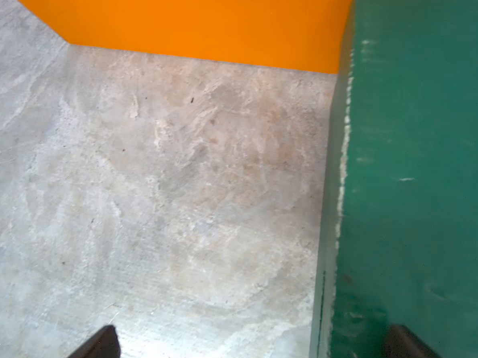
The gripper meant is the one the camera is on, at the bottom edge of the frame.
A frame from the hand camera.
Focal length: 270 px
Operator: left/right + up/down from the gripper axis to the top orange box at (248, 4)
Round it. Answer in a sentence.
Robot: The lateral and vertical move bringing the gripper in line with the top orange box is 0 in to the left and 4 in up.
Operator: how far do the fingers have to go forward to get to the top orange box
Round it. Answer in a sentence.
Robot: The approach depth from the fingertips to the top orange box is about 6 in.
